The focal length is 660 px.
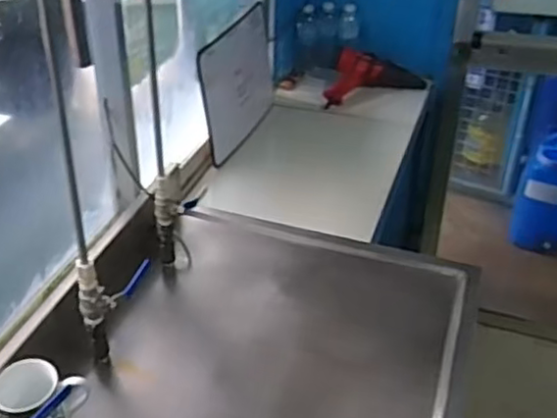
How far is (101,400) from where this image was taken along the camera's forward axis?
1010 millimetres

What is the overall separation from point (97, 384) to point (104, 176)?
1.356 ft

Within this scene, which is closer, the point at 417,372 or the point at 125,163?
the point at 417,372

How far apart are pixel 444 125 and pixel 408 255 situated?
2.516ft

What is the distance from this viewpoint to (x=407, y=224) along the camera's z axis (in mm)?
2103

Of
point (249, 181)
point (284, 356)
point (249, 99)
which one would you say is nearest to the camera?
point (284, 356)

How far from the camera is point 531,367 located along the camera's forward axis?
2.03 meters

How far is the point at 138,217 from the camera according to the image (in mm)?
1160

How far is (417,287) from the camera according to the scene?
3.854 feet

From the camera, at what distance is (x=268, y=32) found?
173.2 cm

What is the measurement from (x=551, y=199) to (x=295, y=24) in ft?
4.15

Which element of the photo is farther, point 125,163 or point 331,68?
point 331,68

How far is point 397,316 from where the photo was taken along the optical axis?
1.12 metres

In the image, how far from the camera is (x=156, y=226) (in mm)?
1167

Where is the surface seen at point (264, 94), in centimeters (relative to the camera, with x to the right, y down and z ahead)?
(-4.3, -30.7, 176.6)

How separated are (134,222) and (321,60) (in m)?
0.98

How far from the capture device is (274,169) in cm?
185.1

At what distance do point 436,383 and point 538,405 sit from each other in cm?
112.4

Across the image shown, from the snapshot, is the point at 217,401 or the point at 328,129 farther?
the point at 328,129

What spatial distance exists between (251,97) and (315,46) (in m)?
0.37

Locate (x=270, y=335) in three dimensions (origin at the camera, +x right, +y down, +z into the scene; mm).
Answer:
(-18, 205, 1098)

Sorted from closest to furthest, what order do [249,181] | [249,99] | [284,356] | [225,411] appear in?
[225,411], [284,356], [249,99], [249,181]

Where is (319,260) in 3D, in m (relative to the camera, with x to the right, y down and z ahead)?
(0.069, 0.093, 1.235)
